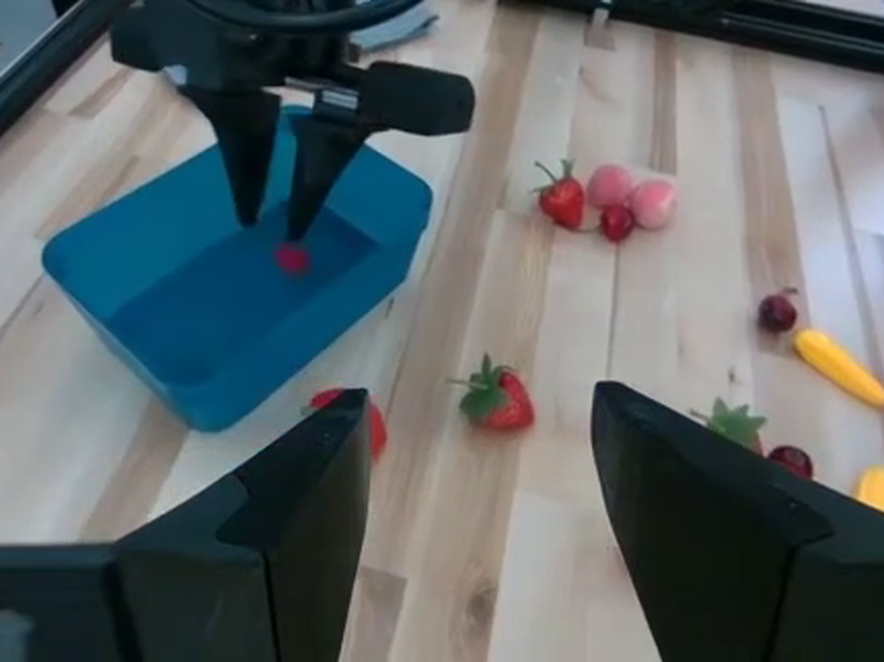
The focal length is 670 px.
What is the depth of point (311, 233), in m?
0.45
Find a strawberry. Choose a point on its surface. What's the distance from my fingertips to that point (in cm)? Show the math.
Where the fingertips would meet: pixel (479, 414), depth ~ 11.0 cm
Strawberry: pixel (496, 406), depth ~ 35.6 cm
Forward = object depth - fingertip depth = 35.6 - 11.0 = 24.6 cm
Right of the fingertips ~ 3.2 cm
Down from the fingertips ~ 3.8 cm
Total distance = sqrt(forward**2 + right**2 + down**2) = sqrt(24.6**2 + 3.2**2 + 3.8**2) = 25.1 cm
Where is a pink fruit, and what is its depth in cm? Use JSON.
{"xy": [609, 186], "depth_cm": 47.2}
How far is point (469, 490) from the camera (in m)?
0.35
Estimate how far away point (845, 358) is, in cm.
40.6
